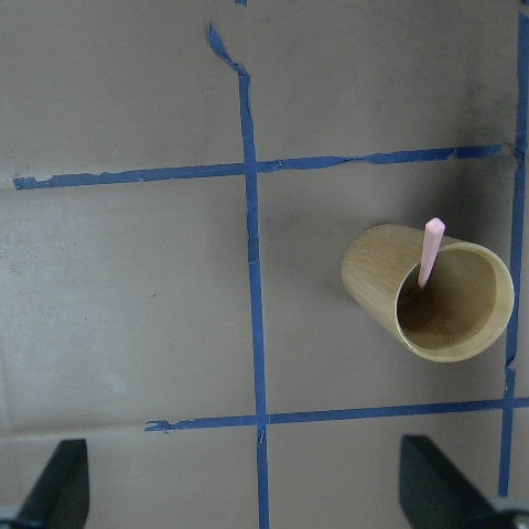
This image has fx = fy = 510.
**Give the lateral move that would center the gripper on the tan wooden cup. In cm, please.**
Right 18 cm.

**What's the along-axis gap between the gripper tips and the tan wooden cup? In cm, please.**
23 cm.

